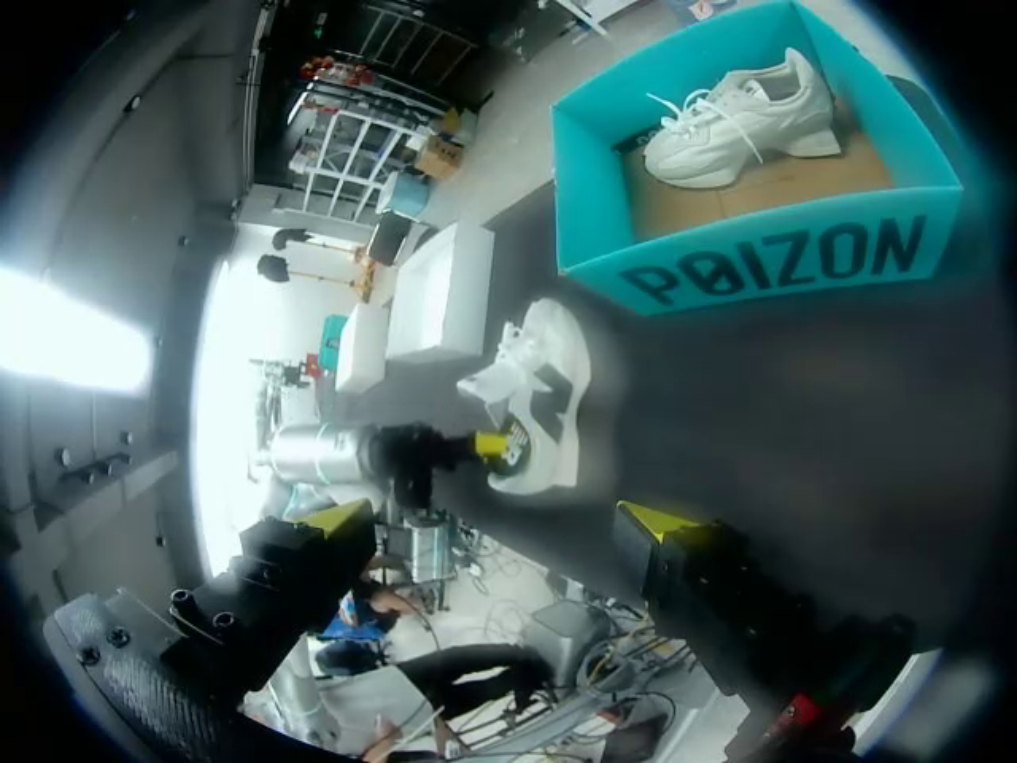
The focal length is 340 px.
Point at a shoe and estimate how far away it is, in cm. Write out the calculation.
Position in the image: (537, 374)
Opposite edges: (509, 324), (560, 485)
Apparent size = √((560 - 509)² + (485 - 324)²) = 169 px
Physical size ≈ 24.8 cm
Depth = focal length × physical size / apparent size = 340 × 24.8 / 169 = 49.9 cm
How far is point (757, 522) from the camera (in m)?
0.250
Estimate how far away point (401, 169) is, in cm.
346.1
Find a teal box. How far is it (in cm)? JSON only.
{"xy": [591, 115], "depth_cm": 34.8}
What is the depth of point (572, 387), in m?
0.459
